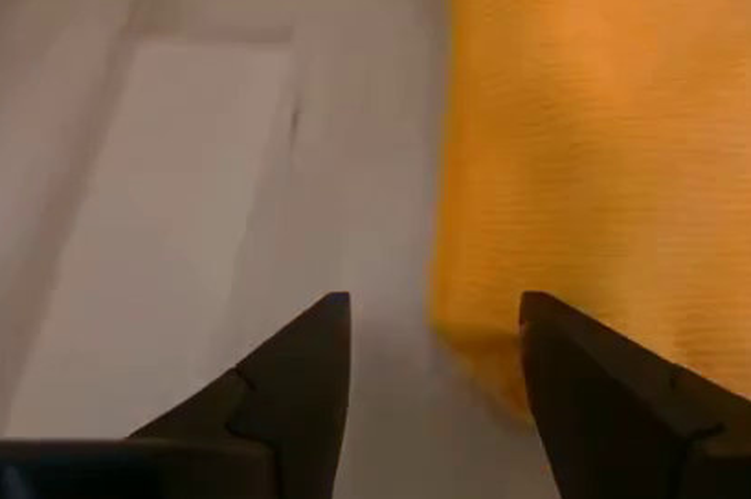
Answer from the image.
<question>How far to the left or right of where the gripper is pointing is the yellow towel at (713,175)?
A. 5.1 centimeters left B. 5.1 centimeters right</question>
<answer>B</answer>
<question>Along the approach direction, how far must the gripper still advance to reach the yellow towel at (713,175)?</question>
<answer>1.2 centimeters</answer>
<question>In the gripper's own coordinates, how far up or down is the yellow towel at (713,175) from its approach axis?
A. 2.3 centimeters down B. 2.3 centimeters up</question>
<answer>B</answer>
